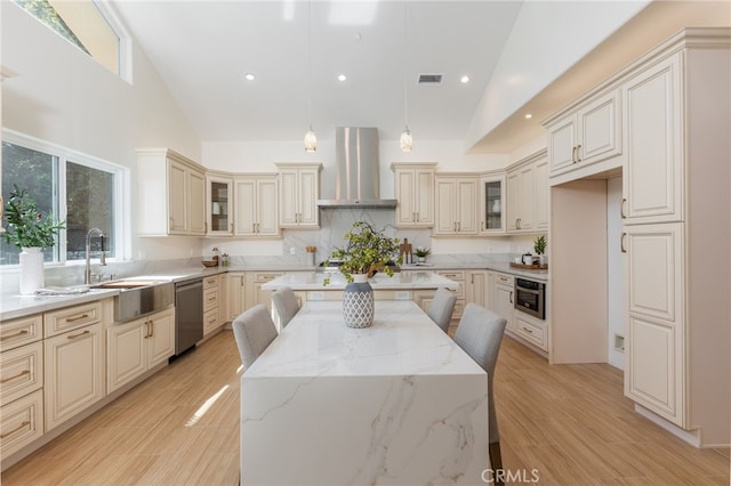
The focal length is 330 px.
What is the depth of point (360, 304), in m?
1.80
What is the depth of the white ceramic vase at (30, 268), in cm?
229.9
